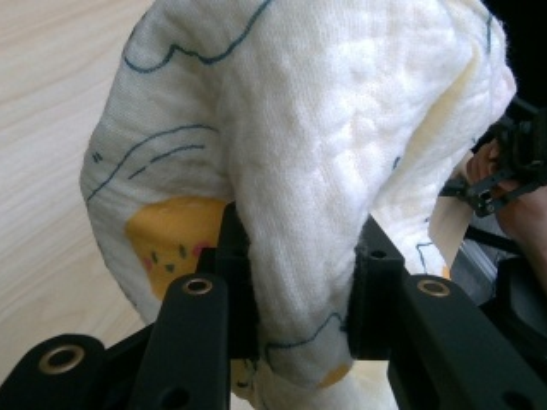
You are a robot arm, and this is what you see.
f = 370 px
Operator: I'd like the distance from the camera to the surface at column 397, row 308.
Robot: ~8 centimetres.
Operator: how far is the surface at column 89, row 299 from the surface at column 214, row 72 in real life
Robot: ~20 centimetres.
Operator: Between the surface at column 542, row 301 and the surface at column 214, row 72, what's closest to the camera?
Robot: The surface at column 214, row 72.
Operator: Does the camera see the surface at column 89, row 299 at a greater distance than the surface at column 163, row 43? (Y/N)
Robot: Y.
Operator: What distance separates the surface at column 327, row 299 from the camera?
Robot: ~8 centimetres.
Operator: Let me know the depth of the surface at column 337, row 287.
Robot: ~8 centimetres.
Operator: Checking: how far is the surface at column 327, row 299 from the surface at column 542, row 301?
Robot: ~49 centimetres.
